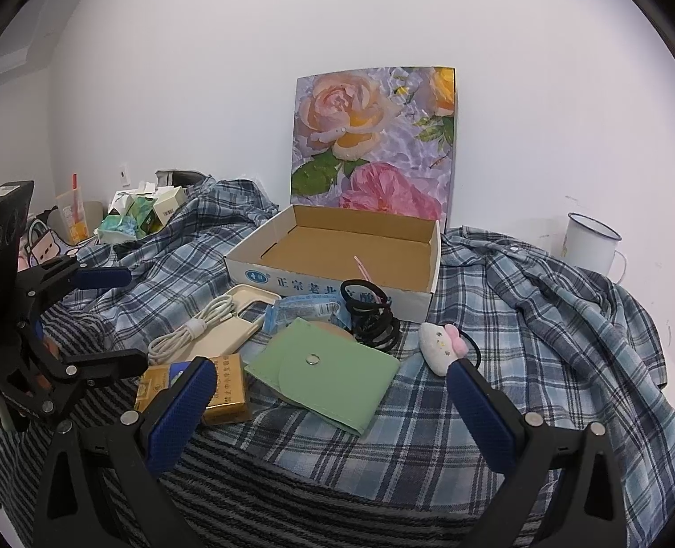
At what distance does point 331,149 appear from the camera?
0.451 m

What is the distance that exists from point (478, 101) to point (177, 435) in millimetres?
532

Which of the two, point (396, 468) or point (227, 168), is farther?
point (227, 168)

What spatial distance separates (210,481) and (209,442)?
0.029 metres

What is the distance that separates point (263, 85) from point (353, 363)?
0.573 meters

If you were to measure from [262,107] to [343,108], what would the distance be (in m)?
0.202

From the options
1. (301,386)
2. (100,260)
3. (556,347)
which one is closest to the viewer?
(301,386)

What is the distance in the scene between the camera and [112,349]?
0.699 feet

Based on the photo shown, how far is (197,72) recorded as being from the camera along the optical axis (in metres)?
0.502

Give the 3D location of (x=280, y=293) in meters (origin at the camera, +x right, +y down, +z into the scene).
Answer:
(-0.064, 0.022, 0.300)

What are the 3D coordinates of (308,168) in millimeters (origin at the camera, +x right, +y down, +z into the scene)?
(-52, -197, 481)

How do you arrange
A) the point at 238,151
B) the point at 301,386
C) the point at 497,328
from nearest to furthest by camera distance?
the point at 301,386 < the point at 497,328 < the point at 238,151

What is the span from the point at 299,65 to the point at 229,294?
46.1 cm

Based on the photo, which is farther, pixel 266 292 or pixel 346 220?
pixel 346 220

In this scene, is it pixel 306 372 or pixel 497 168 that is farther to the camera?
pixel 497 168

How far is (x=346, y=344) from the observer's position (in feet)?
0.671

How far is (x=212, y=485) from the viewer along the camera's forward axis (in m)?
0.113

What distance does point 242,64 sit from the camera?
18.09 inches

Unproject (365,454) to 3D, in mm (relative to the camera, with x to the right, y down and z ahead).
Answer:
(18, 112, 143)

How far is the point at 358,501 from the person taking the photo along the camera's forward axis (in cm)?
11.1

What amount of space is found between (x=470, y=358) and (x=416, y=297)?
76mm

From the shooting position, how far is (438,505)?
0.109m

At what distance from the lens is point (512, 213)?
16.35 inches
